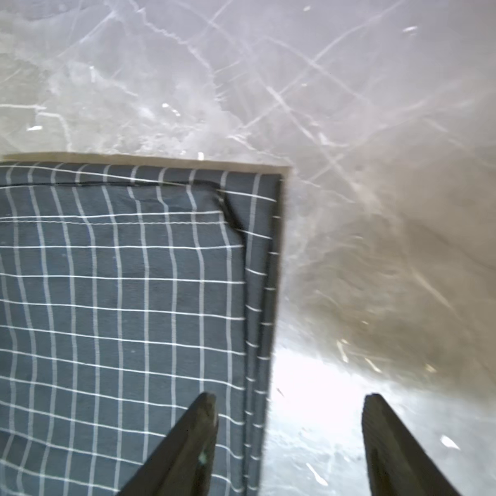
Is the grey plaid cloth at <118, 262> less than 8.9 inches from where the fingers end? (Y/N)
Answer:
Y
